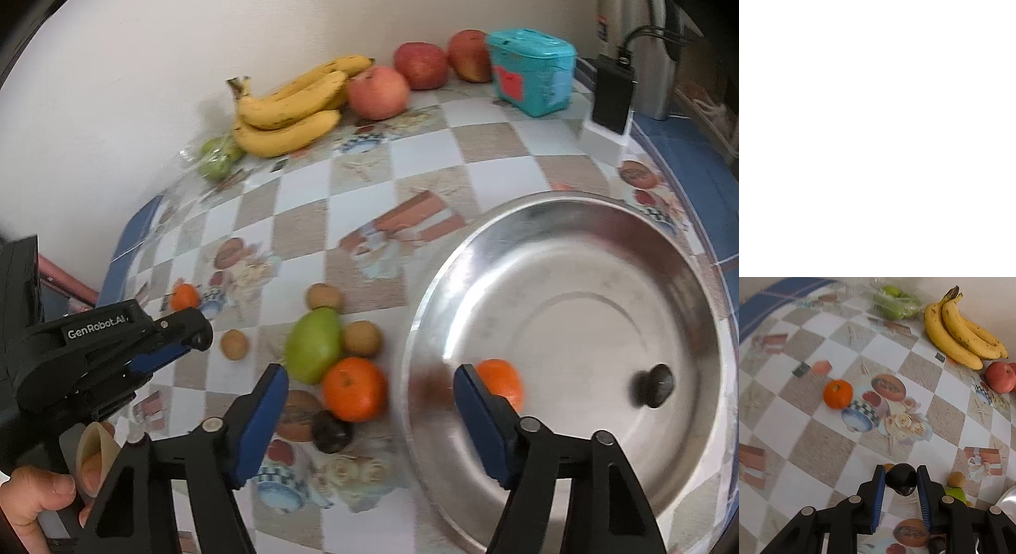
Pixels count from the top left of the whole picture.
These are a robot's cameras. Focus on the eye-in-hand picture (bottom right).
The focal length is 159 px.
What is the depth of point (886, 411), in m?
0.210
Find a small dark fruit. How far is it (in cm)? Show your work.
Location: (901, 479)
Edges: (894, 490), (912, 466)
Apparent size = √((912 - 894)² + (490 - 466)²) = 30 px
Actual size ≈ 2.4 cm
Distance = focal length · actual size / apparent size = 159 · 2.4 / 30 = 12.7 cm
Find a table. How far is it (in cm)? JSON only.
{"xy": [799, 427], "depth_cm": 16.6}
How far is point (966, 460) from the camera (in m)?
0.227
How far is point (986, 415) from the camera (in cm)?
27.1
